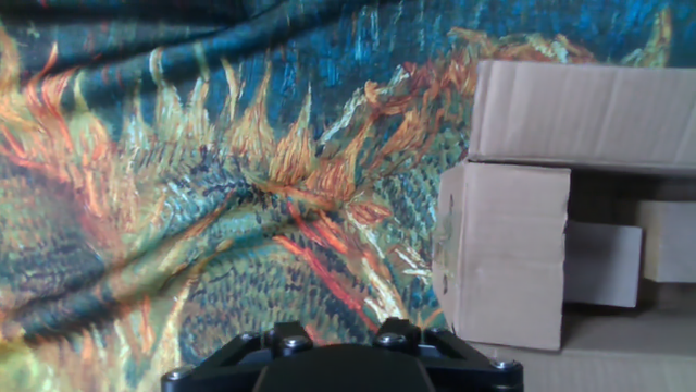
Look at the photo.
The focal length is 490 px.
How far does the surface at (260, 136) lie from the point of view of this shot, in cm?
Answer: The depth is 43.5 centimetres.
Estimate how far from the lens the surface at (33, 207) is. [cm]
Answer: The camera is 45.0 centimetres from the surface at (33, 207).
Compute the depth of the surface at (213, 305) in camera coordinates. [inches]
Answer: Its depth is about 17.3 inches.
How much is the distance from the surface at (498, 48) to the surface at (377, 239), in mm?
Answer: They're about 193 millimetres apart.
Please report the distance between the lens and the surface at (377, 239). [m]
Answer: 0.431 metres or so.
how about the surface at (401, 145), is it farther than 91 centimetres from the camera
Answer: no
